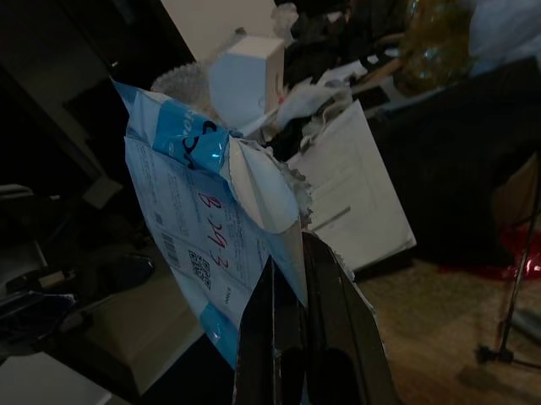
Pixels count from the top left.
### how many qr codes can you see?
just one

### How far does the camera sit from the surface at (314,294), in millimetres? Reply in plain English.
I'd say 74 millimeters.

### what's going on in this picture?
a dark gripper is holding up a torn blue and white package with a printed label, in a dim, cluttered room with a pile of papers, plastic and other stuff behind it.

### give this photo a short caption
gripper holding a torn blue and white package

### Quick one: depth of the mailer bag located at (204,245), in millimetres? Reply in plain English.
The camera is 152 millimeters from the mailer bag located at (204,245).

